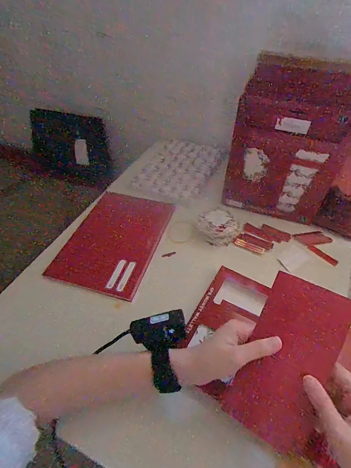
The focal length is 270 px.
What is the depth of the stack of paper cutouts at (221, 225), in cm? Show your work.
Opposite edges: (204, 212), (232, 241)
Physical size ~ 8.3 cm
Size in the image = sqrt((232 - 204)**2 + (241 - 212)**2) = 40 px
Distance from the camera = focal length * physical size / size in the image = 270 * 8.3 / 40 = 56.0 cm
